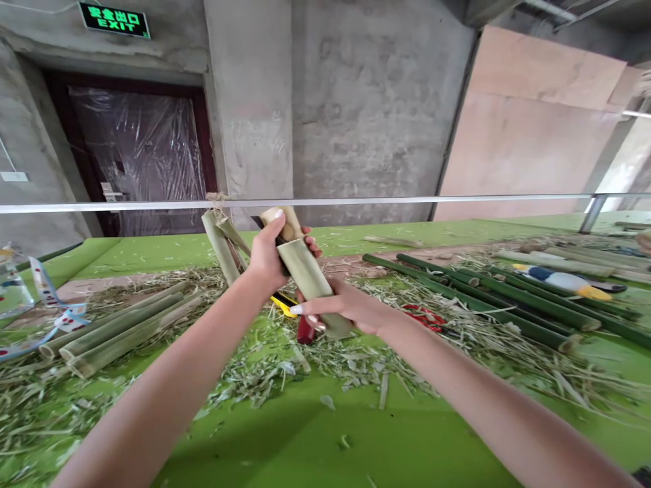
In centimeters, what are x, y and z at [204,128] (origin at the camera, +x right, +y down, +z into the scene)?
(-95.1, -122.2, 157.6)

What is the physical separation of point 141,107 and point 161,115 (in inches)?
4.99

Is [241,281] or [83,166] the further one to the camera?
[83,166]

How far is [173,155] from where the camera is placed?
1.611 m

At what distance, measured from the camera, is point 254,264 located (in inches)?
9.50

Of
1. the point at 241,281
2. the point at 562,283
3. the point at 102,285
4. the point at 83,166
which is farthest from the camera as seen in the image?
the point at 83,166

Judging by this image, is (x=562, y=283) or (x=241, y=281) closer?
(x=241, y=281)

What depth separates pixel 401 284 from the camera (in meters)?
0.607

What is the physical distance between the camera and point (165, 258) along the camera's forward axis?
28.22 inches

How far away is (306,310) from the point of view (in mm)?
238

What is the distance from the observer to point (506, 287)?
577 millimetres

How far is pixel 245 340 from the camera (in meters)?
0.338

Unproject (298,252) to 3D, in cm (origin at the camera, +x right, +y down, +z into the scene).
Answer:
(-3.2, 1.4, 25.2)

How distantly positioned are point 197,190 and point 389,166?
218.1cm

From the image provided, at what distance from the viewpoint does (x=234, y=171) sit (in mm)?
1523

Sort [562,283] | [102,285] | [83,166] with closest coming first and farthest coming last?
[102,285] < [562,283] < [83,166]

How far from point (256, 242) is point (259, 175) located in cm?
150.9

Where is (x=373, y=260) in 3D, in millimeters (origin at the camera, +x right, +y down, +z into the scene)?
(157, 76, 763)

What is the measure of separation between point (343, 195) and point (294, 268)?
2420mm

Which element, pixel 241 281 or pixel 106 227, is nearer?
pixel 241 281

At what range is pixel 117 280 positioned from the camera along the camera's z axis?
20.49 inches

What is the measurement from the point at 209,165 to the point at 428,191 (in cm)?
271.9

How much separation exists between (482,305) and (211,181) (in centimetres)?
214.1
